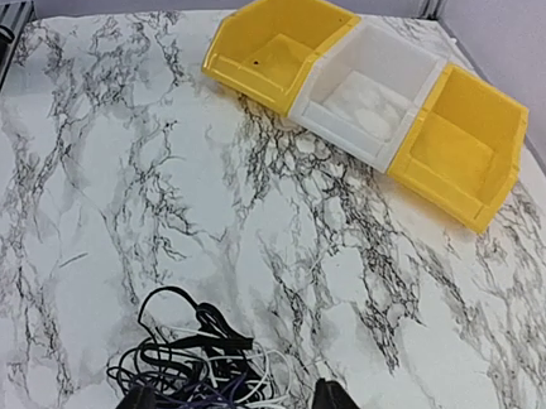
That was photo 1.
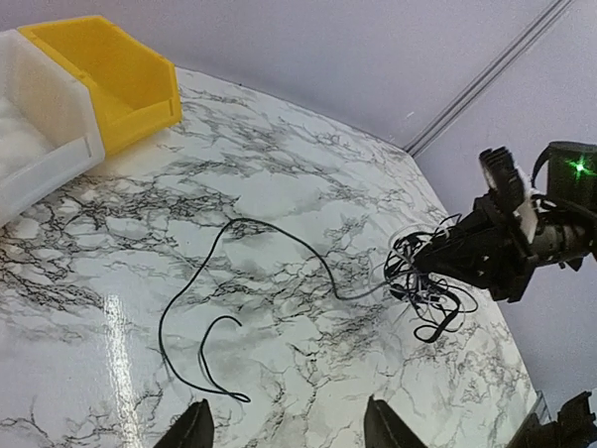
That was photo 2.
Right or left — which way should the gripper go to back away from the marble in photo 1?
right

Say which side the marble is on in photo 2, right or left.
left

